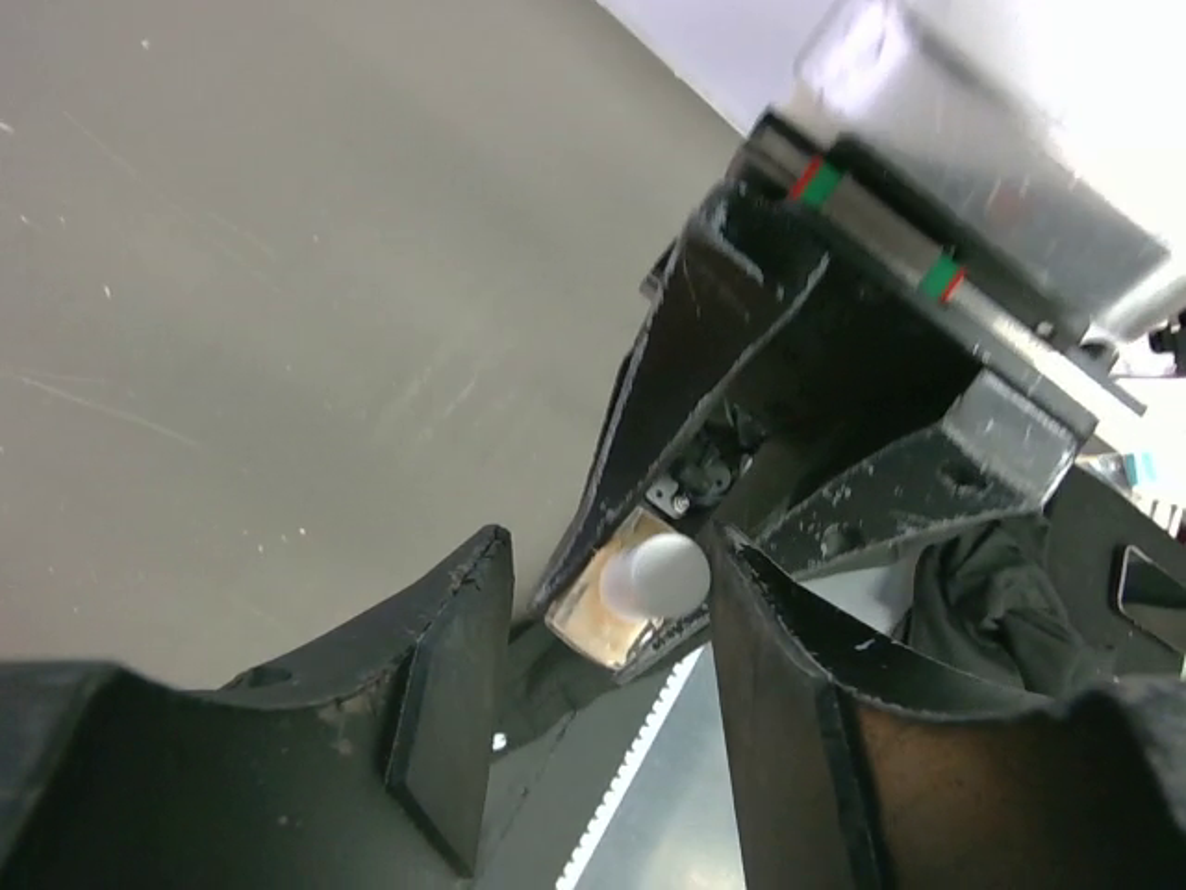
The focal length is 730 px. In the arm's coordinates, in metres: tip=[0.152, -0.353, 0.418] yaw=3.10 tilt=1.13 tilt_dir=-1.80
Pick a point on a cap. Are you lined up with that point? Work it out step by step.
Cap: at (662, 573)
Where the gripper would land, going straight down: (607, 539)
Offset right in the image ≈ 0.005 m
Offset up in the image ≈ -0.008 m
Image right, in the arm's axes = (cos(yaw), sin(yaw)) = (cos(3.10), sin(3.10)) = (-0.999, 0.042)
Image up, in the arm's axes = (-sin(yaw), cos(yaw)) = (-0.042, -0.999)
Move = offset right · image right + offset up · image up = 0.005 · (-0.999, 0.042) + (-0.008) · (-0.042, -0.999) = (-0.005, 0.008) m
New position = tip + move = (0.152, -0.353) + (-0.005, 0.008) = (0.147, -0.345) m
Distance to move = √((-0.005)² + 0.008²) = 0.009 m
Lined up (within 0.02 m)? 0.009 < 0.02, so yes
